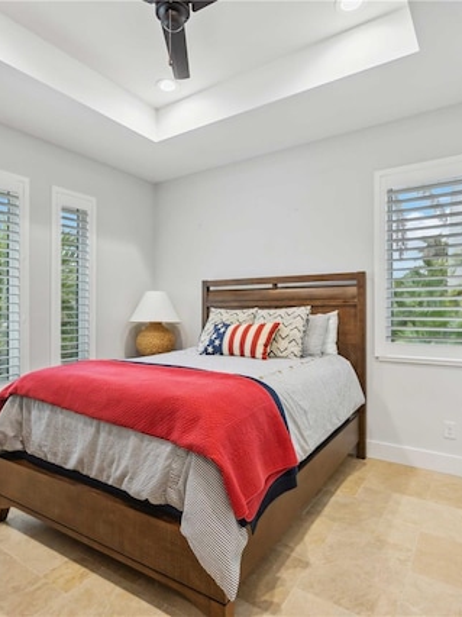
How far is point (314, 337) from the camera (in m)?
3.22
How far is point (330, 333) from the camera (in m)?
3.24
